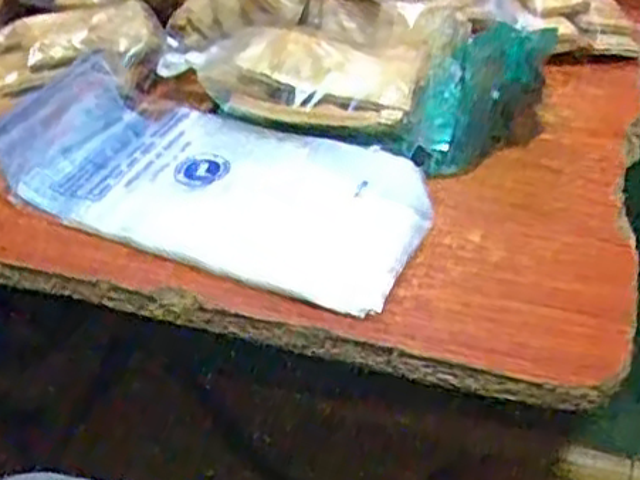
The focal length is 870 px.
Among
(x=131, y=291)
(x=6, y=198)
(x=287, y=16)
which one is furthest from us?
(x=287, y=16)

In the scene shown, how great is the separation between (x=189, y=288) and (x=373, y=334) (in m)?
0.089

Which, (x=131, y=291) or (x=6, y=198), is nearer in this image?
(x=131, y=291)

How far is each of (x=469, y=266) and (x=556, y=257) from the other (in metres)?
0.043

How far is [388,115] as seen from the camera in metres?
0.442

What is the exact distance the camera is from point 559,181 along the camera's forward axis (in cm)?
46.5

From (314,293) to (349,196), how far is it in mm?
51

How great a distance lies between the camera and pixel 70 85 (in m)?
0.471

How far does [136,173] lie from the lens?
1.464ft

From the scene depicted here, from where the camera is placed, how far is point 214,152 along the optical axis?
0.455 metres

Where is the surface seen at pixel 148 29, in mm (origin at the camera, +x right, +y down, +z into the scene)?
(-101, -124, 514)

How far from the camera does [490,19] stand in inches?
21.22

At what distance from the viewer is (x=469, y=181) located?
460 millimetres

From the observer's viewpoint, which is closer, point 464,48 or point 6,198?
point 6,198

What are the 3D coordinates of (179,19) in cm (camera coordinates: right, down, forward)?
(-8.3, -13.1, 51.9)

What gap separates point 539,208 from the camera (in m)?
0.448

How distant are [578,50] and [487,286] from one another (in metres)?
0.227

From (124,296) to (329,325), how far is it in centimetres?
9.7

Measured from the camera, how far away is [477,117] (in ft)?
1.581

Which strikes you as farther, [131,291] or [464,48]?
[464,48]

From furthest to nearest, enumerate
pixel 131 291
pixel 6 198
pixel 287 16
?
pixel 287 16 > pixel 6 198 > pixel 131 291

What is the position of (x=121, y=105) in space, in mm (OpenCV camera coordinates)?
(-112, -76, 496)

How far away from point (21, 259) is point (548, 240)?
0.833ft
